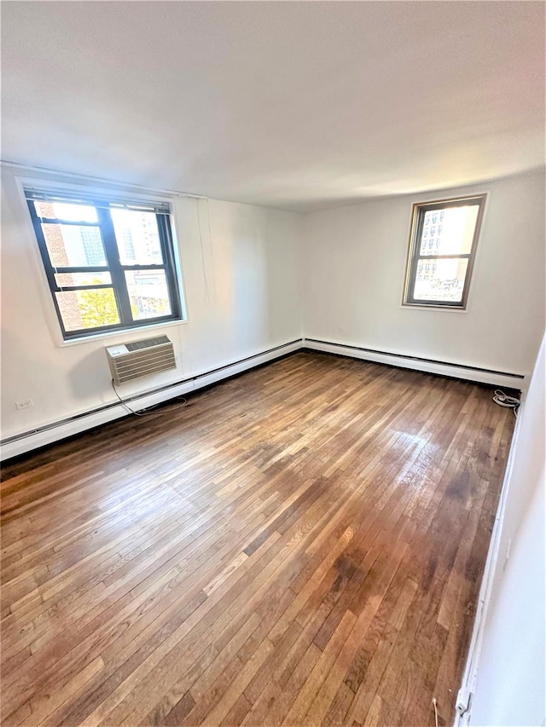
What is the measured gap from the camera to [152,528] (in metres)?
1.88

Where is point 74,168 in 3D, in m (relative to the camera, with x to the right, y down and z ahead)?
(-1.61, -1.58, 2.30)

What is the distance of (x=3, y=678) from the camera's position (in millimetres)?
1210

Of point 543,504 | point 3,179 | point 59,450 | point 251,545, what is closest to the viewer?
point 543,504

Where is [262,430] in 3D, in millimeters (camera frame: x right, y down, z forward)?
(-109, 687, 2896)

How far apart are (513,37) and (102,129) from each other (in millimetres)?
1939

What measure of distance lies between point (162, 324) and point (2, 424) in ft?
5.56

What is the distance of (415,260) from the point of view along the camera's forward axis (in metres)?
3.96

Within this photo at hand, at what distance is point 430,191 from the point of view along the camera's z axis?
3.53m

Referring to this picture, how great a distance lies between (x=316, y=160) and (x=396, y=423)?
2.51m

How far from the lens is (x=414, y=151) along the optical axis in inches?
83.0

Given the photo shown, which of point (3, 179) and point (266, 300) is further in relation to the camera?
point (266, 300)

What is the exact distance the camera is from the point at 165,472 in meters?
2.37

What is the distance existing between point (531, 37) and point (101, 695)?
2.99m

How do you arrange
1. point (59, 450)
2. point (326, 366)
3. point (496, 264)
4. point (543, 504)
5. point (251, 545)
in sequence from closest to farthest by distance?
point (543, 504) → point (251, 545) → point (59, 450) → point (496, 264) → point (326, 366)

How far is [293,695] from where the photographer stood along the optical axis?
1132 mm

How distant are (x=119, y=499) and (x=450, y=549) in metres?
2.24

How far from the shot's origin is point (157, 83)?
47.8 inches

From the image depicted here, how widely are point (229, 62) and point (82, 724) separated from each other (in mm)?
2611

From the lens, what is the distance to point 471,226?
11.4 ft

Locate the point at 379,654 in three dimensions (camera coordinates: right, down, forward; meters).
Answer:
(0.46, 1.27, 1.24)

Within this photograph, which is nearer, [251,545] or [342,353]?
[251,545]

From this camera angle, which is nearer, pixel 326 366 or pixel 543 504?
pixel 543 504
